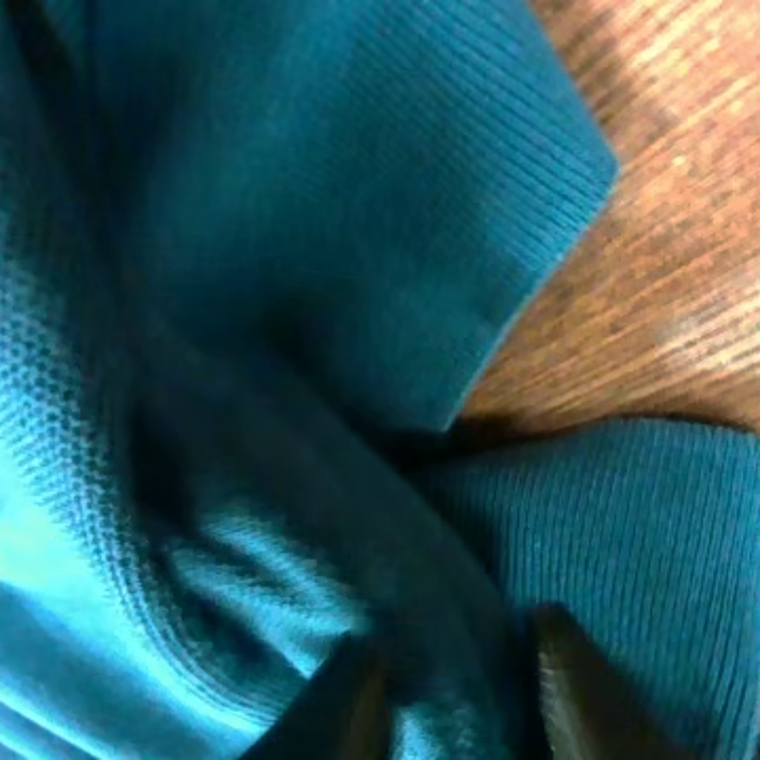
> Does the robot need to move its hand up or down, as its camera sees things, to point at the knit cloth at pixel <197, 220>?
up
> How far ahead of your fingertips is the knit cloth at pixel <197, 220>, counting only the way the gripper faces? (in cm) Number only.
2.8
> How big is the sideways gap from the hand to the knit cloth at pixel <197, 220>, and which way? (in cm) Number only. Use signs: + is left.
+4.1
